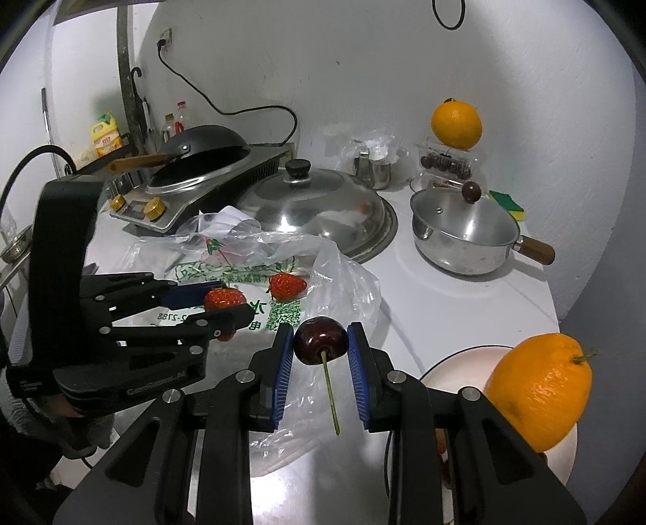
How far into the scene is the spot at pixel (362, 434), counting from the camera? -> 6.5 inches
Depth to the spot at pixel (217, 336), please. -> 5.8 inches
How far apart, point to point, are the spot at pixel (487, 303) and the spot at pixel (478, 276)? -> 1.9 inches
